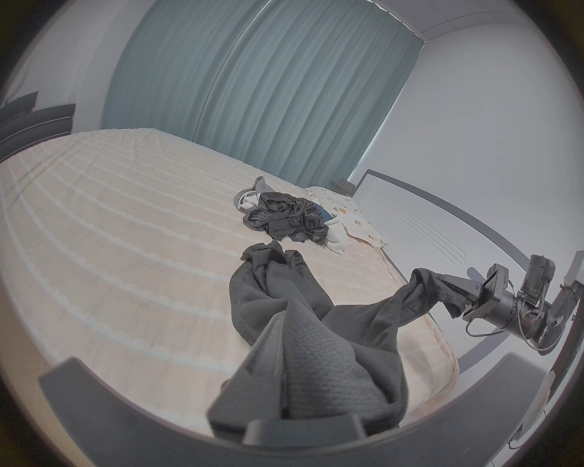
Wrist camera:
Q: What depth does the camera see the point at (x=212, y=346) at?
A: Depth: 17.4 centimeters.
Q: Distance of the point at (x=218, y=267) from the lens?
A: It's roughly 29.4 centimeters from the lens.
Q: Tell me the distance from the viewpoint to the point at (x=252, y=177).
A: Roughly 93.6 centimeters from the viewpoint.
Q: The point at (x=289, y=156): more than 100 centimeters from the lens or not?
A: Yes
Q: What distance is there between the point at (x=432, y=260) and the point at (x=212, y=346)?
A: It comes to 84.6 centimeters.
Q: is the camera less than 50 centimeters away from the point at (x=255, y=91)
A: No
